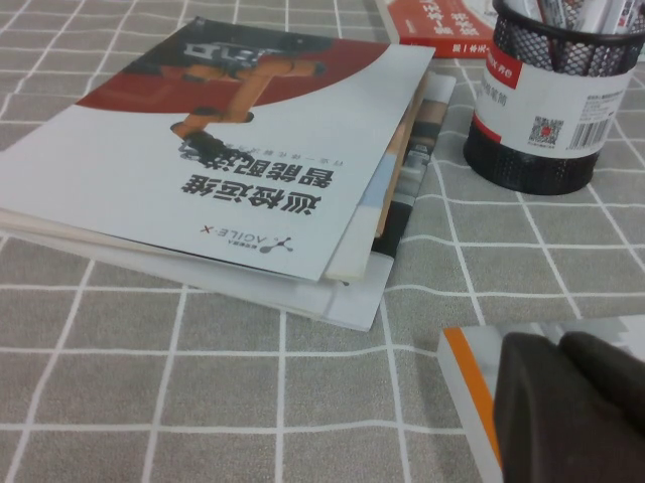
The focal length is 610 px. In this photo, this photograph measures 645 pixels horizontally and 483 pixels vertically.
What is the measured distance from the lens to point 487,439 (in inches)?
8.98

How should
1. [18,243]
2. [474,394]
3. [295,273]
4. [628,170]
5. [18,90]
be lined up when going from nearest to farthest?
[474,394] → [295,273] → [18,243] → [628,170] → [18,90]

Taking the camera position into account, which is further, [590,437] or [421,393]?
[421,393]

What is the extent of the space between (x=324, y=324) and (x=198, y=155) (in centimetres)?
14.4

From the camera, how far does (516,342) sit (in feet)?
0.360

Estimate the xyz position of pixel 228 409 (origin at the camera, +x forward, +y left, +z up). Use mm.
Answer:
(253, 36, -66)

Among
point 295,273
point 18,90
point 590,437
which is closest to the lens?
point 590,437

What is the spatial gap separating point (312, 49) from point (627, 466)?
0.465 metres

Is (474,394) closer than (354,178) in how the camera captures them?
Yes

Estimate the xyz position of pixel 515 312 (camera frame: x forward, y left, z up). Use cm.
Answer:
(30.1, -9.8, -3.1)

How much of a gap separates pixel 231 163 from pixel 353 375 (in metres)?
0.158

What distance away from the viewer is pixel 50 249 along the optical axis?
1.060 feet

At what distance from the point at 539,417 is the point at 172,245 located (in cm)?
24.7

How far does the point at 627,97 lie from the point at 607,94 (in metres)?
0.175

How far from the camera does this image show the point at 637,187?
39.0 centimetres

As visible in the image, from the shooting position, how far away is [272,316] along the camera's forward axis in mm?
292

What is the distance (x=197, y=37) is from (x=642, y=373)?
48.4 centimetres

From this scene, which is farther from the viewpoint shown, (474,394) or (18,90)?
(18,90)

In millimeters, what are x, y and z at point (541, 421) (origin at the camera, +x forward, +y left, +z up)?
(82, -30, -23)

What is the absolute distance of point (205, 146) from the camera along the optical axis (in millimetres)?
378

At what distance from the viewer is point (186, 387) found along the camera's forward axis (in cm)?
26.0

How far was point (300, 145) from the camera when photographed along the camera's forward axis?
1.239 feet

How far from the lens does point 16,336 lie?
27.8 centimetres
